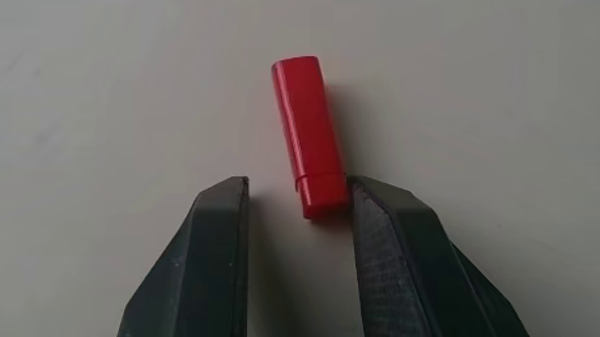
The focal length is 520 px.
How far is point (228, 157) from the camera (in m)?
0.108
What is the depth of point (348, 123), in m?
0.108
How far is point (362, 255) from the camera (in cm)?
9.1
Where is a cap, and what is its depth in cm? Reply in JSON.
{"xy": [309, 137], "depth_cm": 9.8}
